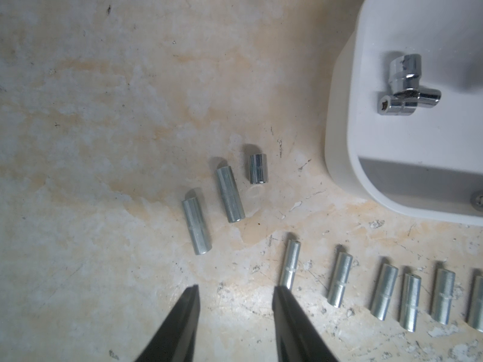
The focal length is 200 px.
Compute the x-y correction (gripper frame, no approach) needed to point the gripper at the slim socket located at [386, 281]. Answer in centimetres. 13.6 cm to the right and 7.6 cm down
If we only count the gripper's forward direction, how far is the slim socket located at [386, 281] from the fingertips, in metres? ~0.068 m
